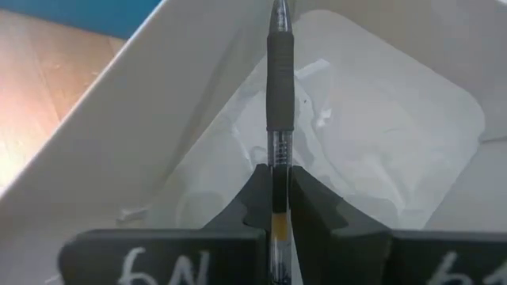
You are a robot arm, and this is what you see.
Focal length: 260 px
the black rubber grip at x=280, y=39 distance from viewpoint: 4 in
the white bin at x=104, y=163 camera distance: 4 in
the white bin at x=104, y=163 distance from the black rubber grip at x=280, y=39: 3 in
